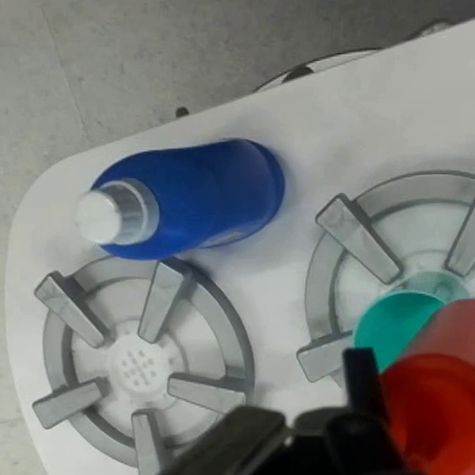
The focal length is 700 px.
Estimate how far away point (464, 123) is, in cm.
33.4
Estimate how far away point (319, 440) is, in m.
0.125
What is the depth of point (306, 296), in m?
0.364
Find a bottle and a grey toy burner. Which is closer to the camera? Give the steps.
Bottle: at (178, 200), depth: about 27.8 cm
Grey toy burner: at (148, 349), depth: about 39.5 cm
Compare the depths: 27.8 < 39.5
Closer: bottle
